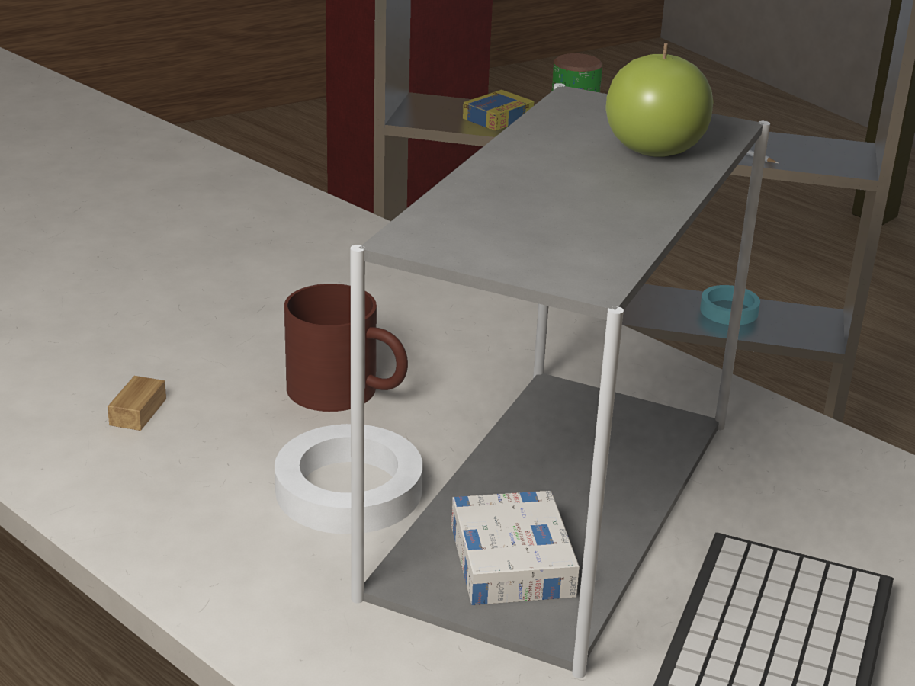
**how wide the box near x=513, y=548 is (m)?**
0.08

**For a two-finger grasp, how wide is the block near x=136, y=402 (m)?**
0.03

**Please report the distance between the lens and the box near x=513, y=548. (in m)**
1.01

